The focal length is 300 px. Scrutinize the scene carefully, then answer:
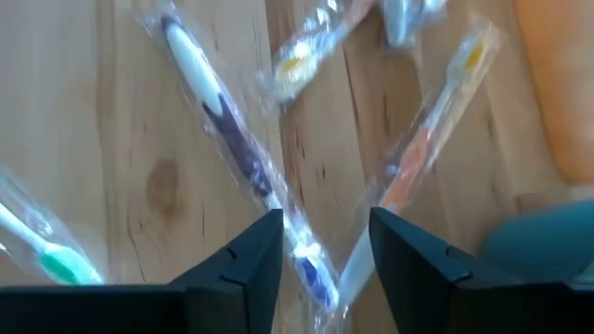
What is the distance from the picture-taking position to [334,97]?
17.6 centimetres

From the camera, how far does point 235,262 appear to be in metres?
0.066

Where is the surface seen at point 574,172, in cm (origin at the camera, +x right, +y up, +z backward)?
(15.6, -0.3, -17.1)

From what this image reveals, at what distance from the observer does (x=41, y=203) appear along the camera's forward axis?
151mm

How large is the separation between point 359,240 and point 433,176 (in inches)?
2.26

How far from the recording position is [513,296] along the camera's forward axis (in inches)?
1.71

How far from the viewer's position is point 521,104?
0.186 m

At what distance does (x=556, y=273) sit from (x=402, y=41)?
0.133 metres

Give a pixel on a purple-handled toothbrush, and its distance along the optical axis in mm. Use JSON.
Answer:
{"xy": [227, 138], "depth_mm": 162}

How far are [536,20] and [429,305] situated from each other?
20.0 cm

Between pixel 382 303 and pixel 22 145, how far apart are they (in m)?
0.206

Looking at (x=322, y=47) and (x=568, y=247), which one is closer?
(x=568, y=247)

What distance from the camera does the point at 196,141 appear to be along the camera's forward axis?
16.4 centimetres

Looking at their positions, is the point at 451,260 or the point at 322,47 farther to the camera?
the point at 322,47

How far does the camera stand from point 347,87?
178 millimetres

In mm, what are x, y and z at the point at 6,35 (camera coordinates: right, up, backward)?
(-164, 72, -165)

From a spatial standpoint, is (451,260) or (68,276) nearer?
(451,260)

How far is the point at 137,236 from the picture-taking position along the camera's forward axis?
0.500 feet
